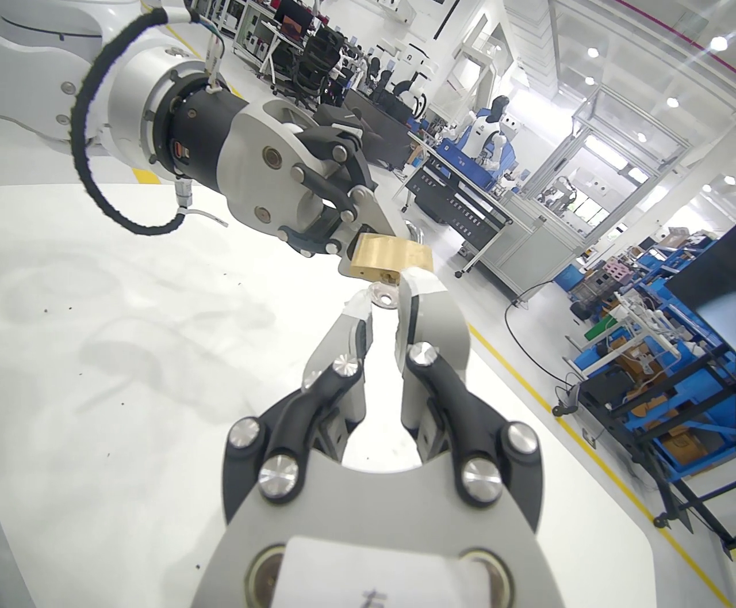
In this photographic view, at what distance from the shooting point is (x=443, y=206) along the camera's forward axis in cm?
295.0

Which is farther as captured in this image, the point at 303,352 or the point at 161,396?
the point at 303,352

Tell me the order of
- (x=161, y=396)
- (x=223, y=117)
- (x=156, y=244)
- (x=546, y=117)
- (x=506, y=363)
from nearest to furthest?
(x=223, y=117)
(x=161, y=396)
(x=156, y=244)
(x=506, y=363)
(x=546, y=117)

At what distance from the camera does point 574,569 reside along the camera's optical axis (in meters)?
0.32

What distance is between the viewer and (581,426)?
6.341 ft

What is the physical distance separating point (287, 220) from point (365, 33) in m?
7.76

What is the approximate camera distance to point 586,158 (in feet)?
9.59

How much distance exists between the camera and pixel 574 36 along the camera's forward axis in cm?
426.5

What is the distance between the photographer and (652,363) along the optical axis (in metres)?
2.23

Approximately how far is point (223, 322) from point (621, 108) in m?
3.98

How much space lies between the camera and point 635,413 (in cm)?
207.1

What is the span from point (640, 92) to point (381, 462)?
22.562 feet

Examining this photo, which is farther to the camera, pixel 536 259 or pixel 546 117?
pixel 546 117

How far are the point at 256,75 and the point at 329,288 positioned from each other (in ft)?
19.89

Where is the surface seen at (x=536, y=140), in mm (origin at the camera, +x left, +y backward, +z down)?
(-3337, -5338, -3009)

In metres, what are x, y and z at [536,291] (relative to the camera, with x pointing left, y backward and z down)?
(-1.850, -3.000, 0.007)

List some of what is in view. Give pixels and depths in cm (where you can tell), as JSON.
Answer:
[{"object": "padlock", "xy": [391, 258], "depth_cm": 15.2}, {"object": "silver key", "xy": [382, 295]}]

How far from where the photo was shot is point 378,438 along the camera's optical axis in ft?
1.05
